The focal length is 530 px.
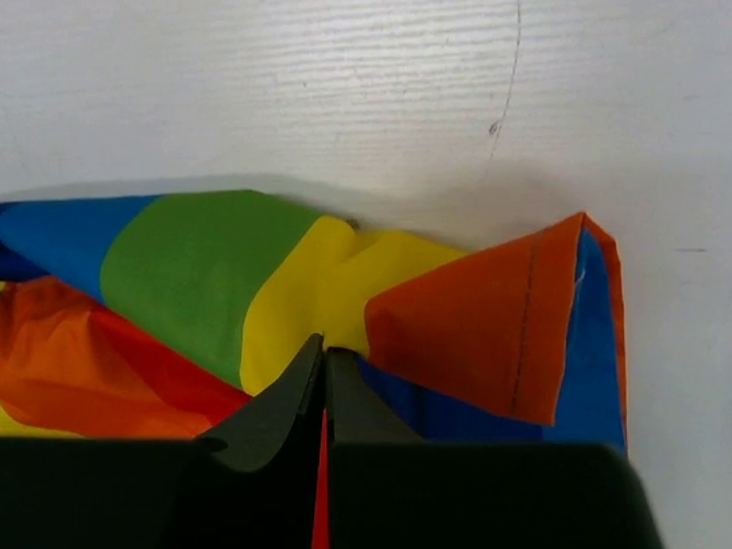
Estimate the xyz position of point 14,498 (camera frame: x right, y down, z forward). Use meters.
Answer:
(-0.021, 0.013, 0.030)

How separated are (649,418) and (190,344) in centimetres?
20.5

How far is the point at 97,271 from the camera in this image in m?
0.22

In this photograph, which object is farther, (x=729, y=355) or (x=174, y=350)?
(x=729, y=355)

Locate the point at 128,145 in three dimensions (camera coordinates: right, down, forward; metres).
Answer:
(-0.115, -0.063, 0.252)

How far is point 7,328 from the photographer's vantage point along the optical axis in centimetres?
24.5

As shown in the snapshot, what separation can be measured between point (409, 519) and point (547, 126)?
215 millimetres

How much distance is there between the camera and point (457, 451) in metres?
0.03

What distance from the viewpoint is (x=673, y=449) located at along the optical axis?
0.24 metres

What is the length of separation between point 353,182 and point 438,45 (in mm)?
67

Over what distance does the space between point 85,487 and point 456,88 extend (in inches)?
8.54

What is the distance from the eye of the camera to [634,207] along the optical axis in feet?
0.72

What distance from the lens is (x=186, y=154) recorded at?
0.25 meters

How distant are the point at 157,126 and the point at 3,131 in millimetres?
87

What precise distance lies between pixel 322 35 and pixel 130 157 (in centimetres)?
11.0

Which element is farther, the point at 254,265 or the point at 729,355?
the point at 729,355

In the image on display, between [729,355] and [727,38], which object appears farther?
[729,355]

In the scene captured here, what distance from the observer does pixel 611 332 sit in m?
0.20

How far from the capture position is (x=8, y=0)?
24.3cm

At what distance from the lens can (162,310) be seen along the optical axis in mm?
200

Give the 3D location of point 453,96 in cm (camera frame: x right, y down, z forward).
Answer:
(3.6, -7.4, 22.2)
